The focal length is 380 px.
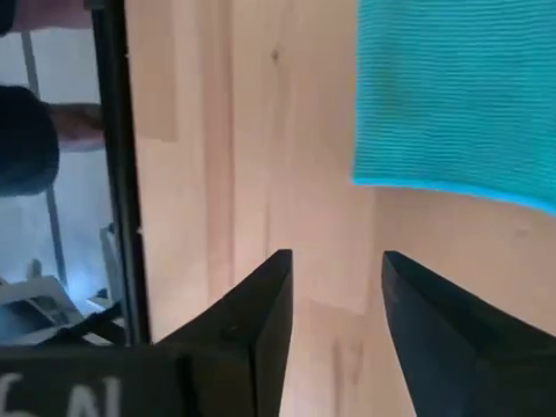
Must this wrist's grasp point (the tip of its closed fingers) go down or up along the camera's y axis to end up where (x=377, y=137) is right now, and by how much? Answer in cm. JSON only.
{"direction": "up", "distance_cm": 5.2}

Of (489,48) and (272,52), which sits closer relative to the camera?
(489,48)

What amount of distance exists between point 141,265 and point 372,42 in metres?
0.245

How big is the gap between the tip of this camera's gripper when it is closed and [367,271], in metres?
0.103

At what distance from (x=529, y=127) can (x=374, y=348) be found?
0.139m

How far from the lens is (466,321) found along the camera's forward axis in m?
0.064

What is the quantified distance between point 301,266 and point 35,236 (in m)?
2.165

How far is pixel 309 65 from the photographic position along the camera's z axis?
0.197 m

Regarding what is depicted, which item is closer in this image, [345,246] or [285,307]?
[285,307]

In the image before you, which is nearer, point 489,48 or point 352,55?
point 489,48

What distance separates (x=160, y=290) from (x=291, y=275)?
24.1cm

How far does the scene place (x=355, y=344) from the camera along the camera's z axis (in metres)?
0.220

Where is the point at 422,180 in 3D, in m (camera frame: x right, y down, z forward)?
(0.067, -0.013, 0.171)

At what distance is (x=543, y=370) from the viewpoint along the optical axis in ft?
0.141

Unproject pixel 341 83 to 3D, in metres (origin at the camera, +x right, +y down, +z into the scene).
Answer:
(0.032, -0.063, 0.190)

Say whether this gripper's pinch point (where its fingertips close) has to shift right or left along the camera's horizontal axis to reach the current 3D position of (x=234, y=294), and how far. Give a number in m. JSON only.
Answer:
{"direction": "left", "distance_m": 0.028}

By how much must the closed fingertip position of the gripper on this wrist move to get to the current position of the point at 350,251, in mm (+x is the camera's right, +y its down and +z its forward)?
(21, 6, 100)

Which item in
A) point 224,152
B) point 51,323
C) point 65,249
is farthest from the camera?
point 65,249

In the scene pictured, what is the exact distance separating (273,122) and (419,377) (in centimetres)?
16.5

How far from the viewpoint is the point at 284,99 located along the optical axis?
0.210 meters

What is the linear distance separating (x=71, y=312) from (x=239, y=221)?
3.869 ft

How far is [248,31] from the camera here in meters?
0.213

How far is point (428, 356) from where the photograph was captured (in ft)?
0.247

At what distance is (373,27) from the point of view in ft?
0.560

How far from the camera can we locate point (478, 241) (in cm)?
17.0

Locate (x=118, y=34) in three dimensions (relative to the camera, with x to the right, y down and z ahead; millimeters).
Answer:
(-110, -121, 269)

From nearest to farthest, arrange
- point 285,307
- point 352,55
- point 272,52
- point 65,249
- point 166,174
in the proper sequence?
point 285,307 → point 352,55 → point 272,52 → point 166,174 → point 65,249
